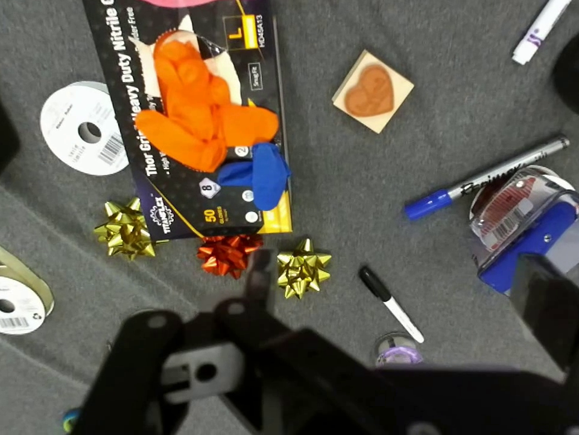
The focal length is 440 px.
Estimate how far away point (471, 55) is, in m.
0.382
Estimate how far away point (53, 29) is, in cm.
36.7
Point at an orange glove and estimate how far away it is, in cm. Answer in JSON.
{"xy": [196, 115], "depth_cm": 32.5}
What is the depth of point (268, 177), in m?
0.354
